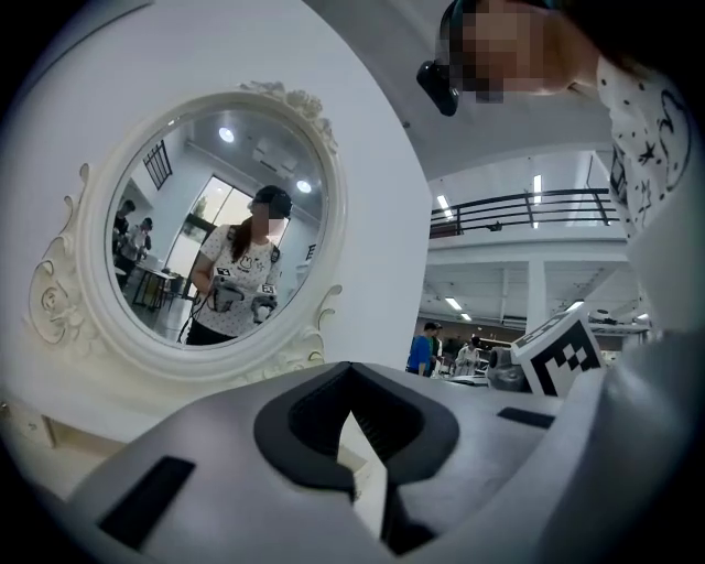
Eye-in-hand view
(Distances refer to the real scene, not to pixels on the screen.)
direct distance point (470, 196)–point (357, 155) - 491.6 centimeters
point (240, 346) observed depth - 25.9 centimeters
point (470, 196) depth value - 367.6 centimeters
point (324, 345) depth beyond point (223, 226) - 13.6 centimeters
Euclidean point (240, 346)–point (324, 345) - 20.4 centimeters
point (390, 282) z-depth - 62.7 centimeters
farther of point (357, 155) and point (433, 292) - point (433, 292)
